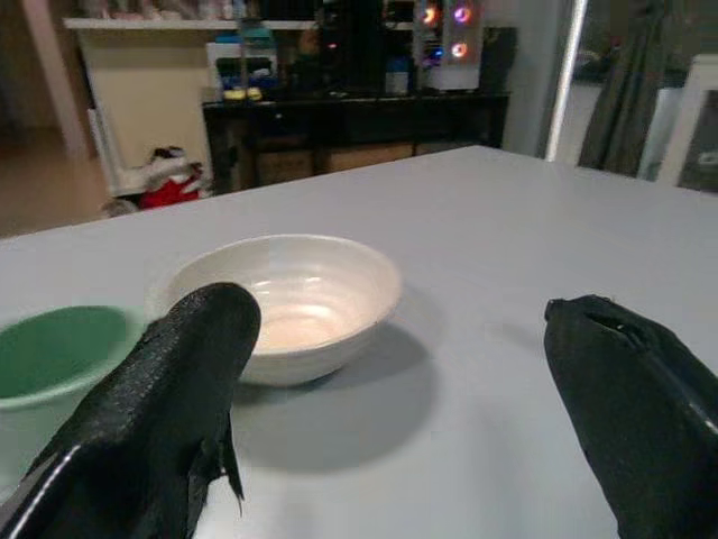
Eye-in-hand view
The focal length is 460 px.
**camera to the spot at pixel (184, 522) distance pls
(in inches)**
~2.6in

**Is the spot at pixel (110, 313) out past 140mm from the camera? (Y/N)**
Y

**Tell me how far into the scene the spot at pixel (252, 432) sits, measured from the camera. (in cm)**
~27.0cm

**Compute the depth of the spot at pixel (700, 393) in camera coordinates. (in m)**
~0.064m

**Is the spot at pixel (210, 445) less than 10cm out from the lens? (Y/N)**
Y

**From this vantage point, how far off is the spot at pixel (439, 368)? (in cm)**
~32.2cm

